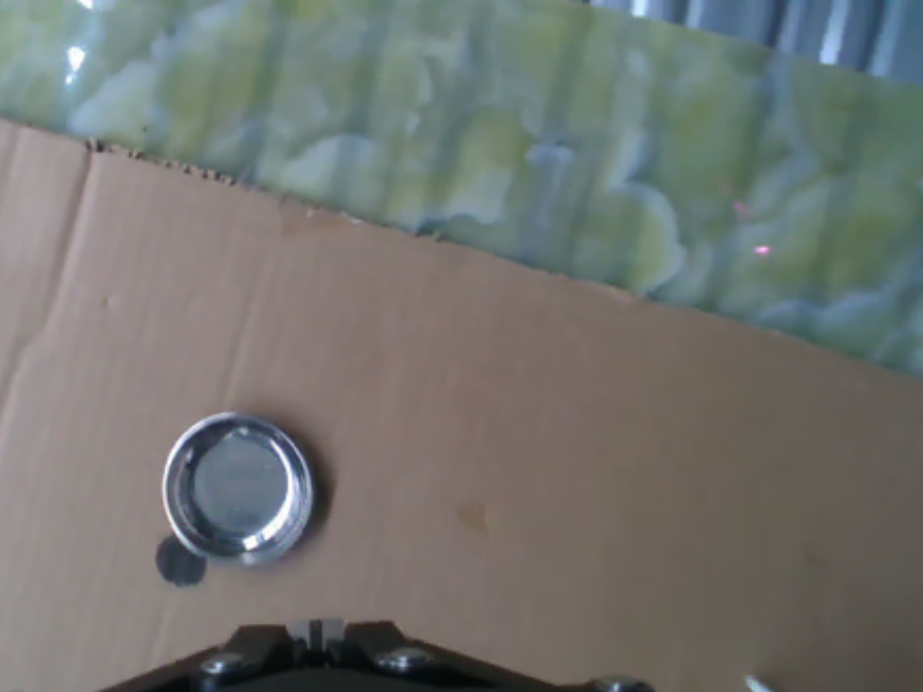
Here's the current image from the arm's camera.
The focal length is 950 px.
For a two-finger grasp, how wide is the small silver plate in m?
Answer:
0.061m
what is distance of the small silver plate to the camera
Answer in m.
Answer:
0.393m
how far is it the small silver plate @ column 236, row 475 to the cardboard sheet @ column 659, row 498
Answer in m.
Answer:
0.173m
